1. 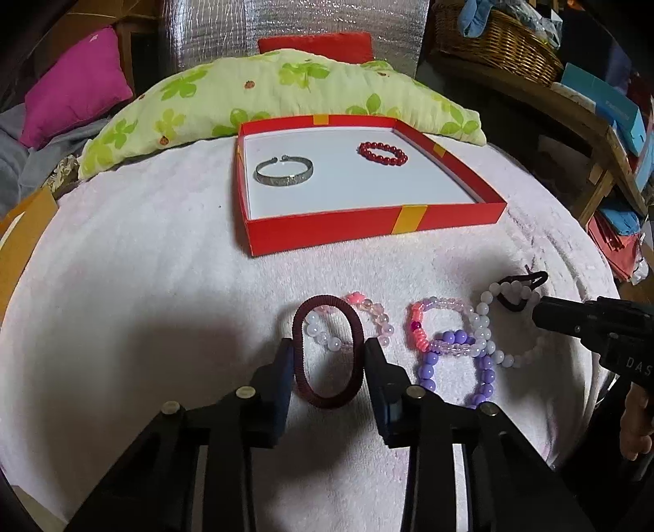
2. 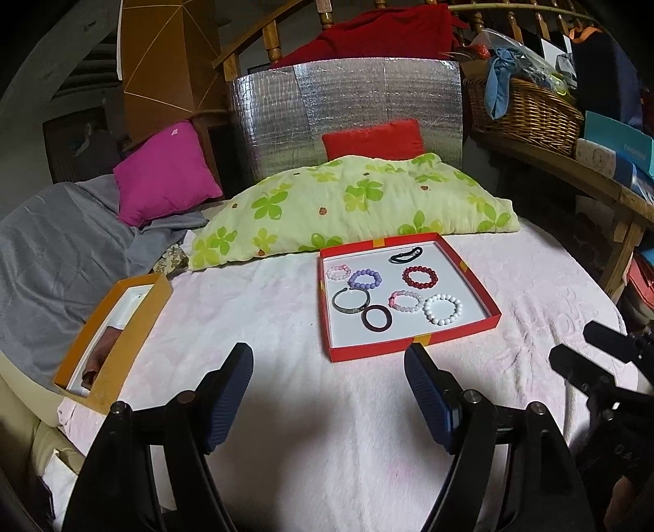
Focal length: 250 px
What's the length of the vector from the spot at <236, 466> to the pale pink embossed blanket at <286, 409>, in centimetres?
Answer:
10.1
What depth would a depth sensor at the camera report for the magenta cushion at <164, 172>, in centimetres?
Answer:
66.3
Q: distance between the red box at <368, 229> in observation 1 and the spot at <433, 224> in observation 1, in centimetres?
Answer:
6.5
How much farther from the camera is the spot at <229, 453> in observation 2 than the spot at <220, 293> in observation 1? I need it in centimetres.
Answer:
8.1
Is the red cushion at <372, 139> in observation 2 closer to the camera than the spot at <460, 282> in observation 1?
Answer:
No.
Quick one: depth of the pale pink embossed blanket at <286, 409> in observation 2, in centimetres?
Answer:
28.4
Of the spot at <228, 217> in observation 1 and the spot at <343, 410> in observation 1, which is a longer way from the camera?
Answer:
spot at <228, 217> in observation 1
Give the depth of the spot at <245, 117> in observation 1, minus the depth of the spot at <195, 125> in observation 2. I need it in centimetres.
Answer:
-40.2
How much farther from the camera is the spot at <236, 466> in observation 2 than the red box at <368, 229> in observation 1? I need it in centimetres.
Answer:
3.8
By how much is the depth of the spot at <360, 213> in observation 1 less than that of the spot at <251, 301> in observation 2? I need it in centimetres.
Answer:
29.1
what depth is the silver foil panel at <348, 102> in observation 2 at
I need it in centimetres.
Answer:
84.8
